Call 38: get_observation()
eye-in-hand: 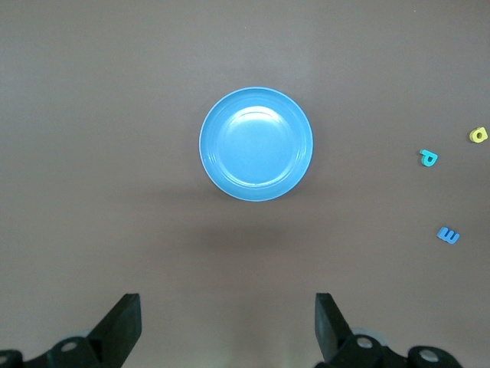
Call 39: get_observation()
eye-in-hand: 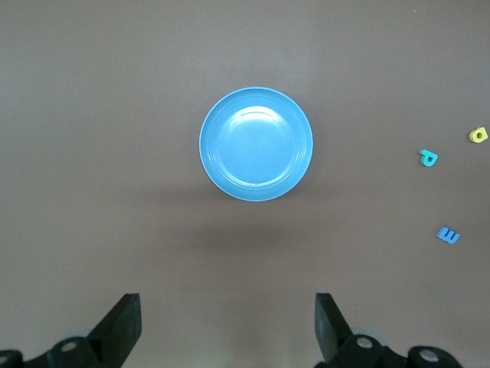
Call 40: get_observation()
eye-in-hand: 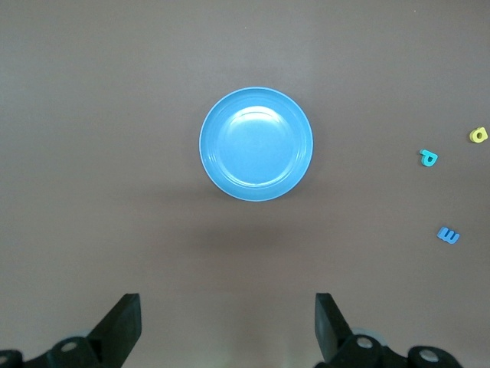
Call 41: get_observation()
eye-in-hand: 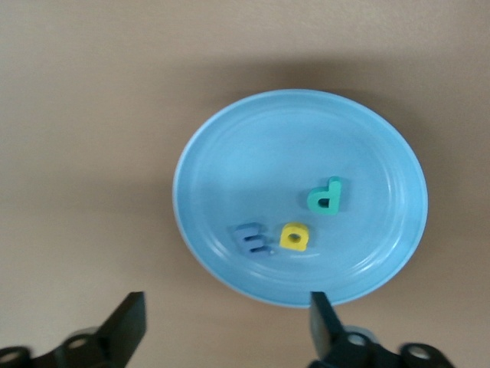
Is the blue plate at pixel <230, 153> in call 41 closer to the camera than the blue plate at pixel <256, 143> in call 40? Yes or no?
yes
